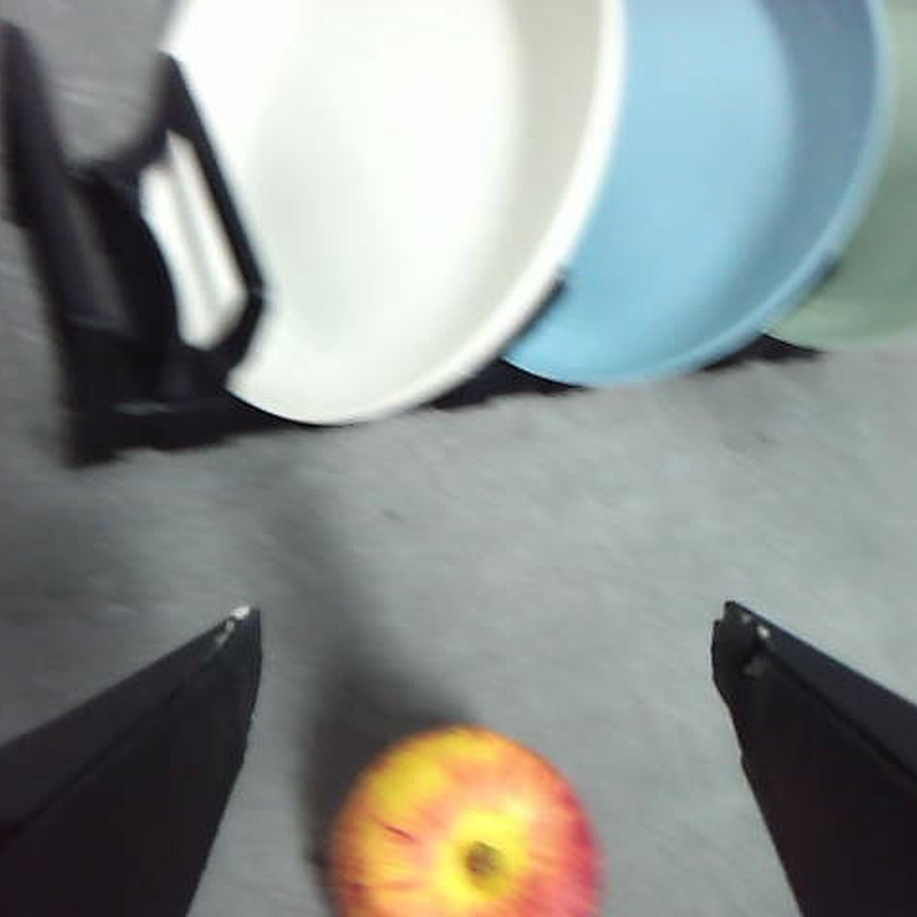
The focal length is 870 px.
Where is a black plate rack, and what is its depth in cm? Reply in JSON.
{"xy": [96, 287], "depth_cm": 25.1}
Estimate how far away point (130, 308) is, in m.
0.32
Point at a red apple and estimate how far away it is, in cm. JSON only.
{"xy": [467, 831], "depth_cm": 22.9}
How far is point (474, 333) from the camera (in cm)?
25.7
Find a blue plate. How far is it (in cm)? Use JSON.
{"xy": [725, 213], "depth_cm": 34.7}
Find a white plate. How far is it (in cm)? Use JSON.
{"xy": [421, 191], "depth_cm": 30.7}
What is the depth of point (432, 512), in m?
0.35
